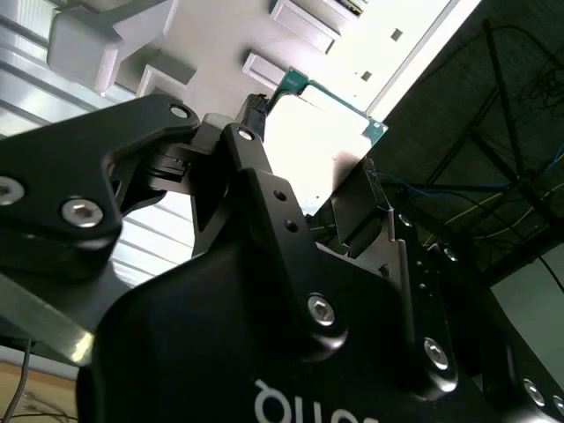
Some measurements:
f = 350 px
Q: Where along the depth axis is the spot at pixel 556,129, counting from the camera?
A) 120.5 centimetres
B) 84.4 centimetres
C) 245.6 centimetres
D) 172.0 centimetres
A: A
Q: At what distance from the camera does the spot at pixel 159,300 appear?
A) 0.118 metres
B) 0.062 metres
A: B
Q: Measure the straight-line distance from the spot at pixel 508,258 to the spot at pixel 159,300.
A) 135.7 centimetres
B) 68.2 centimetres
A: A
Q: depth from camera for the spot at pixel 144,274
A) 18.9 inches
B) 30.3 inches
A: A
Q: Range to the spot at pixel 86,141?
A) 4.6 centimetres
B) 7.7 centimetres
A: B
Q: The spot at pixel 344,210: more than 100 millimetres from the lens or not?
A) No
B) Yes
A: B
